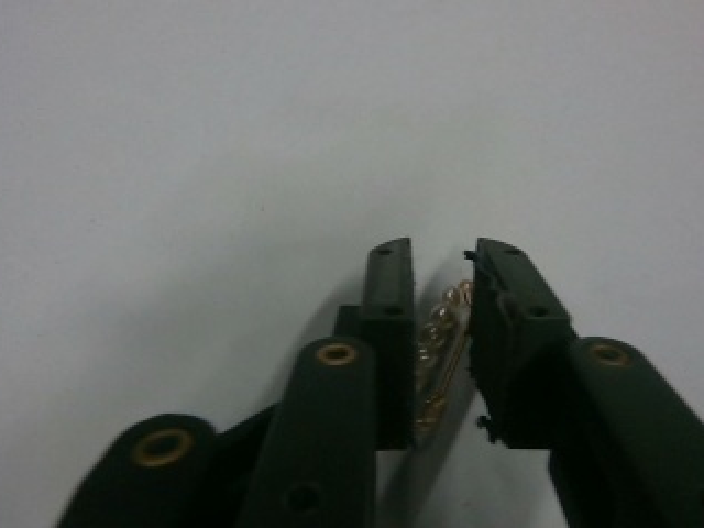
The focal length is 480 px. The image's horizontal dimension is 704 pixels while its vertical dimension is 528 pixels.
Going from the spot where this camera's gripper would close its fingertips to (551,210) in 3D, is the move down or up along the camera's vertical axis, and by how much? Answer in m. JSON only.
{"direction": "up", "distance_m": 0.022}

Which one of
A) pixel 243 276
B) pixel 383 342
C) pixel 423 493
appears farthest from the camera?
pixel 243 276

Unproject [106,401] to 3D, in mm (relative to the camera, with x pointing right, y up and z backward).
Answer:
(-52, -29, -107)

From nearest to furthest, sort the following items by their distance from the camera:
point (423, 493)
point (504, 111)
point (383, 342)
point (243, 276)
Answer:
point (383, 342)
point (423, 493)
point (243, 276)
point (504, 111)

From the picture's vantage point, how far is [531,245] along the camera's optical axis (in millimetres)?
121

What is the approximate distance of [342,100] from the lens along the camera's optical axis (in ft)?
0.465

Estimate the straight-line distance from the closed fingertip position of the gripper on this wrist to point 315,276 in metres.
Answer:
0.030

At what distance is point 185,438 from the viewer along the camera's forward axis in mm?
62

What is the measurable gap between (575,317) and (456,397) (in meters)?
0.039

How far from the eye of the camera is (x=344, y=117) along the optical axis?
0.139 meters

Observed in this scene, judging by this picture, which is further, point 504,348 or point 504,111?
point 504,111

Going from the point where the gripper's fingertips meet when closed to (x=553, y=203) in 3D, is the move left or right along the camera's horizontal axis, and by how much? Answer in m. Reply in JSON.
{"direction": "right", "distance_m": 0.034}

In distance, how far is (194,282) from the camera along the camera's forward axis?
4.65 inches

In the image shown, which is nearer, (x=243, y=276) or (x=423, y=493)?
(x=423, y=493)

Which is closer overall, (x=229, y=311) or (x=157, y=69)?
(x=229, y=311)

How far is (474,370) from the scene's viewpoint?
0.090 m

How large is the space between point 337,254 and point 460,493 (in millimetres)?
61

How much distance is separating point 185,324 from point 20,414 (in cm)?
3.6

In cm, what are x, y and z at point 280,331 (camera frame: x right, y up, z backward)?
(-1.6, -1.6, -11.3)

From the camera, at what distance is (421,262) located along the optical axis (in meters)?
0.119

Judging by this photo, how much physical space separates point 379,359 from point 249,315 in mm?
49

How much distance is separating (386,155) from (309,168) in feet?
0.071

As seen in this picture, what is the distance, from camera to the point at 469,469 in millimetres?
99

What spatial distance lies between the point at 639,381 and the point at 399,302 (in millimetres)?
36

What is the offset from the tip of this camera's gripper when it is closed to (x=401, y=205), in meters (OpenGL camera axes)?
(-0.007, 0.023, -0.014)

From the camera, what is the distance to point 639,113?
0.456 ft

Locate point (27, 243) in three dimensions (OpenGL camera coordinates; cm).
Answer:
(-7.8, 0.5, -12.3)
